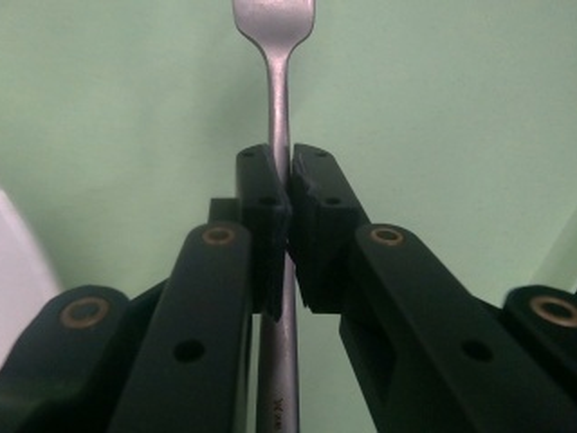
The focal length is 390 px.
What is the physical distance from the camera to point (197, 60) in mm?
143

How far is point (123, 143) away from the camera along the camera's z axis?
0.13 metres

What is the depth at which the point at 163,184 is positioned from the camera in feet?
0.44

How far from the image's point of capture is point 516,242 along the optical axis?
7.21 inches

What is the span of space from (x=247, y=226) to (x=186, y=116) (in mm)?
73

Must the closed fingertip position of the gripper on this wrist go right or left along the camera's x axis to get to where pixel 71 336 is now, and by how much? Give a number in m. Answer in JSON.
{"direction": "left", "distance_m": 0.028}

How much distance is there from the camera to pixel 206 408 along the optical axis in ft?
0.15

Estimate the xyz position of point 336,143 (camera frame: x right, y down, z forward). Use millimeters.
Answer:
(19, -29, 159)

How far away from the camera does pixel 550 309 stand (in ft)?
0.22

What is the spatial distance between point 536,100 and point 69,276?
217 mm

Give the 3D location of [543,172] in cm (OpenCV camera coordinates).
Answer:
(11.8, -2.1, 19.2)

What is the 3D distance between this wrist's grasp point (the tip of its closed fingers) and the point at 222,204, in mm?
17

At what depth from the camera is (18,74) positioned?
12.3cm

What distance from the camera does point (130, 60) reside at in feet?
0.44

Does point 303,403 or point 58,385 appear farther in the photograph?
point 303,403

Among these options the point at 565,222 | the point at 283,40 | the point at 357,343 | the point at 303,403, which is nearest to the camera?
the point at 357,343

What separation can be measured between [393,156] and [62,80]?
0.13m

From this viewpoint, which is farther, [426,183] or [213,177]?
[426,183]

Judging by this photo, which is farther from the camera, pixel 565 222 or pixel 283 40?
pixel 565 222

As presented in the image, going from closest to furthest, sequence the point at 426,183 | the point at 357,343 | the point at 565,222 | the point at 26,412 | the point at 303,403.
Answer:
the point at 26,412
the point at 357,343
the point at 303,403
the point at 426,183
the point at 565,222

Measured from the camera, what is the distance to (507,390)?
0.05 metres

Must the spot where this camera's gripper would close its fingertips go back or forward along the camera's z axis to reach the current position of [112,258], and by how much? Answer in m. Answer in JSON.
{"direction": "forward", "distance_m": 0.021}

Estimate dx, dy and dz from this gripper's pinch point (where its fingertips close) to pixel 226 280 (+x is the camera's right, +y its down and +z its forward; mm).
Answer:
(-6, 16, -41)

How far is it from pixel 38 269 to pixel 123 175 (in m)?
0.05

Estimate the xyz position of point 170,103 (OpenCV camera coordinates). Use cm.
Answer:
(-4.3, -4.1, 13.8)

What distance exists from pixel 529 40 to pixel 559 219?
0.09 m

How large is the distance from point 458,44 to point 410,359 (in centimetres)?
17.0
